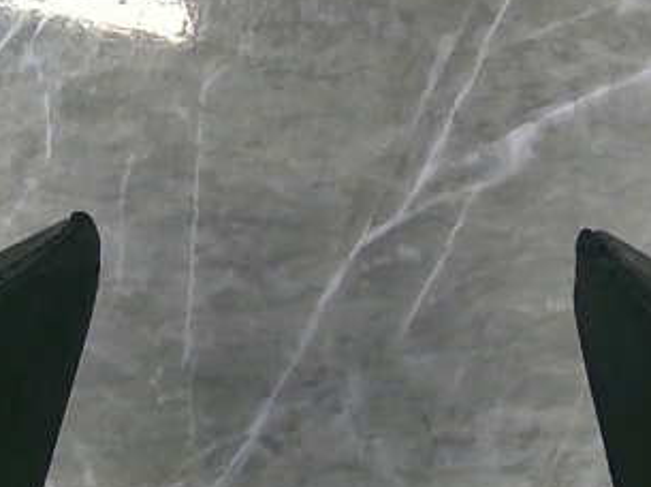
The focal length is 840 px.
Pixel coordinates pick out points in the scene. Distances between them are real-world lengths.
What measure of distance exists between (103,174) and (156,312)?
0.158 feet

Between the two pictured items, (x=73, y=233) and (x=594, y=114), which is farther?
(x=594, y=114)

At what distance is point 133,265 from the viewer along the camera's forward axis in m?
0.275

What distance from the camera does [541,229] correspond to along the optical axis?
301 mm

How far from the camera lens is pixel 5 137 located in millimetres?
261

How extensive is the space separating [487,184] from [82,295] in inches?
7.10

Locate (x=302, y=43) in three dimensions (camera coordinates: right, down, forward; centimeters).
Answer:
(-0.8, -6.7, 27.4)

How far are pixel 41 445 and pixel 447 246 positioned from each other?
0.186m

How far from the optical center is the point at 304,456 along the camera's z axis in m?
0.296

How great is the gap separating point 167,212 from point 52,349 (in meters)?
0.143

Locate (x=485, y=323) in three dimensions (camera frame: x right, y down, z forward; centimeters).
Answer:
(5.8, 2.8, 30.2)

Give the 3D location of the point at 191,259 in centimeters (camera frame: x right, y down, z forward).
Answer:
(-4.4, 0.5, 27.8)

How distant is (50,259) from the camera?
0.131 metres

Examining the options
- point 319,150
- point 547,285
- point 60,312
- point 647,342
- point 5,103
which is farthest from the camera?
point 547,285

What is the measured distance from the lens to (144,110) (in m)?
0.268

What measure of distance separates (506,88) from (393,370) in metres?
0.107

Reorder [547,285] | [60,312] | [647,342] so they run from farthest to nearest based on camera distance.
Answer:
1. [547,285]
2. [60,312]
3. [647,342]

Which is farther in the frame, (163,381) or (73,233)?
(163,381)

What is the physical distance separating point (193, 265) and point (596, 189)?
0.148 m

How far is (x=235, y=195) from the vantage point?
278 mm

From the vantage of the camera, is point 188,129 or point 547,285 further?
point 547,285

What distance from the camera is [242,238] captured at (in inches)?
11.03

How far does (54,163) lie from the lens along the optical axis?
26.5 cm
